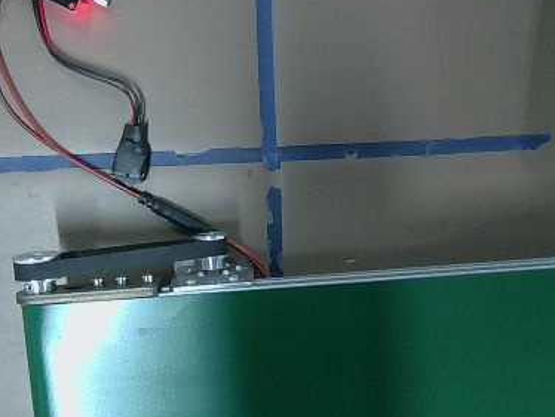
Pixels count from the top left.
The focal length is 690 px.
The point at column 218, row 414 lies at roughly forty centimetres from the camera.
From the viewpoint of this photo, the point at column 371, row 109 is forty-five centimetres away.
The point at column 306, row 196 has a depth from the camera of forty-six centimetres.
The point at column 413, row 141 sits forty-six centimetres from the camera.
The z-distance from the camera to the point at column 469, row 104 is forty-six centimetres.
